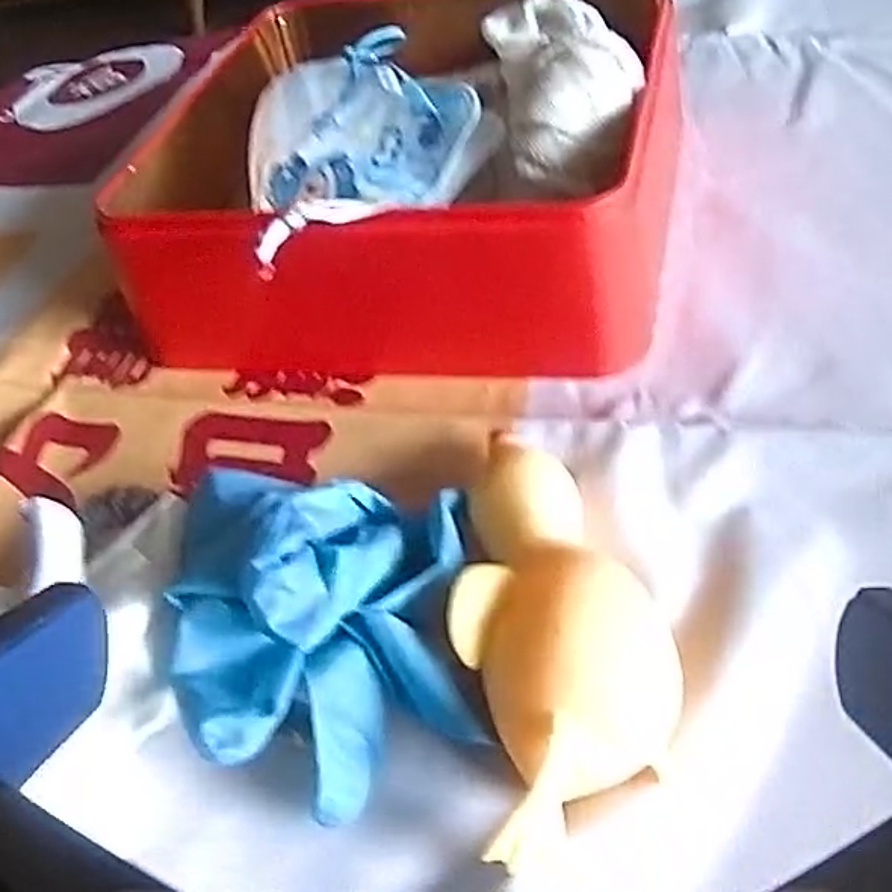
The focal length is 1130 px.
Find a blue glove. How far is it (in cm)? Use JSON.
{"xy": [304, 596], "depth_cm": 23.6}
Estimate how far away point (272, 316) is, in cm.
36.3
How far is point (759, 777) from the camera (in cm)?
23.1
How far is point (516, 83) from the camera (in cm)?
38.8
